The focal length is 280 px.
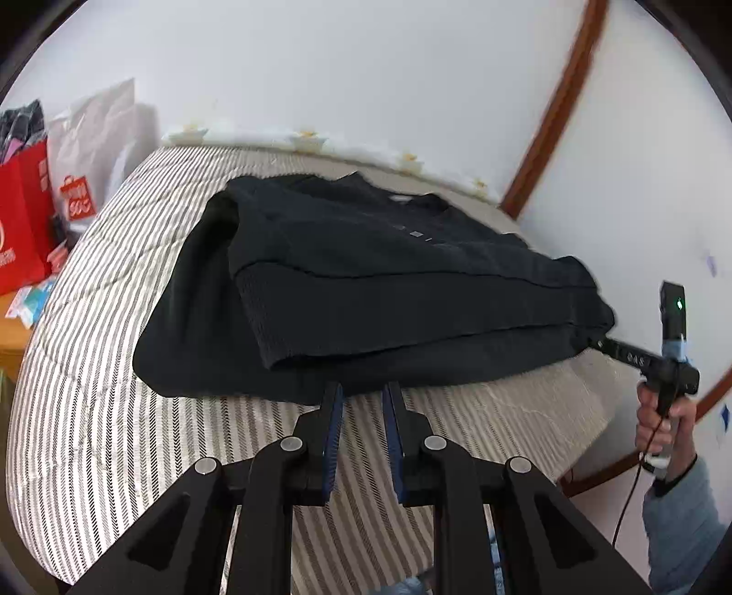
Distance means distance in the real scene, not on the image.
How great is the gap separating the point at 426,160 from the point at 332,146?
0.242 metres

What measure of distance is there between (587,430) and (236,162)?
58.5 cm

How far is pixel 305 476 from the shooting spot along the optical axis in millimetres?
67

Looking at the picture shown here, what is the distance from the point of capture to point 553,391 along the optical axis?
0.205m

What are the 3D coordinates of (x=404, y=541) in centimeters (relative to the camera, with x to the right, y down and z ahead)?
(2.4, 12.3, 11.5)

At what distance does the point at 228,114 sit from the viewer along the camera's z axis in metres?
0.415

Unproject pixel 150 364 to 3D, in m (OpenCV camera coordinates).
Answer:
(-0.115, 0.027, 0.120)

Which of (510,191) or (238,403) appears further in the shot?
(510,191)

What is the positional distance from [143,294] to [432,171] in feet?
2.126

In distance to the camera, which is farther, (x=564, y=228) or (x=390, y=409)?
(x=564, y=228)

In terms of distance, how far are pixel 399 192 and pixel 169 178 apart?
0.366 m

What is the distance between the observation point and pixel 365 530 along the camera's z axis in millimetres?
115

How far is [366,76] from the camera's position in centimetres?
43.6

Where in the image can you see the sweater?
(366, 275)

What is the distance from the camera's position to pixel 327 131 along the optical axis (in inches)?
20.12

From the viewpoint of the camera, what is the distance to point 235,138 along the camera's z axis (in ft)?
1.390

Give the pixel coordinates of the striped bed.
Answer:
(92,389)

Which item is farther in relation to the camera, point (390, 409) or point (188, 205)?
point (188, 205)

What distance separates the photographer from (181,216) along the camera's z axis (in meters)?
0.240
